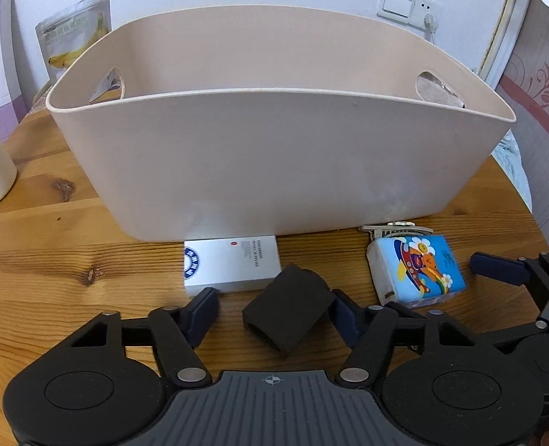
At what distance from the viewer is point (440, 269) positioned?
162 millimetres

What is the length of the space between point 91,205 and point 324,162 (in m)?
0.19

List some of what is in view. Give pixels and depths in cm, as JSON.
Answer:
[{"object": "large beige basket", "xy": [274, 153], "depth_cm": 11.3}, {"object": "blue cartoon tissue pack", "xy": [418, 271], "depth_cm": 16.0}, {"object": "black foam block", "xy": [287, 310], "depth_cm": 12.8}, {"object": "hair clip", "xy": [396, 229], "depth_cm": 18.8}, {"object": "white box", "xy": [232, 269], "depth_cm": 16.1}, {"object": "banana snack bag", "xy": [76, 42], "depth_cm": 22.8}]

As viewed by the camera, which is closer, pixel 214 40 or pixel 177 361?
pixel 177 361

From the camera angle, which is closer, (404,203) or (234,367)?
(234,367)

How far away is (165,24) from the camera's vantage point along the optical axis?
19.8 centimetres

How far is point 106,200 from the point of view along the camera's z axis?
13.3 cm

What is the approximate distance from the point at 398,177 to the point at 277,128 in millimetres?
78

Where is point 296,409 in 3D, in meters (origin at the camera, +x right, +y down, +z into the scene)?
(0.005, 0.040, 0.049)

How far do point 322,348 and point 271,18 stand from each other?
11.27 inches

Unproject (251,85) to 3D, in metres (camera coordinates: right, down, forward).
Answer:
(-0.025, -0.151, 0.277)

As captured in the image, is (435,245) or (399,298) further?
(435,245)

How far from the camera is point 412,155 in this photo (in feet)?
0.41

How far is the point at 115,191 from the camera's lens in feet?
0.41

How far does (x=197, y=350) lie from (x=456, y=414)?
138 millimetres

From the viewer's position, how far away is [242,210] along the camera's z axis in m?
0.15

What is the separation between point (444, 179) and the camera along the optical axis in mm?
150

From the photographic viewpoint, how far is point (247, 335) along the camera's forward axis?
0.15 metres
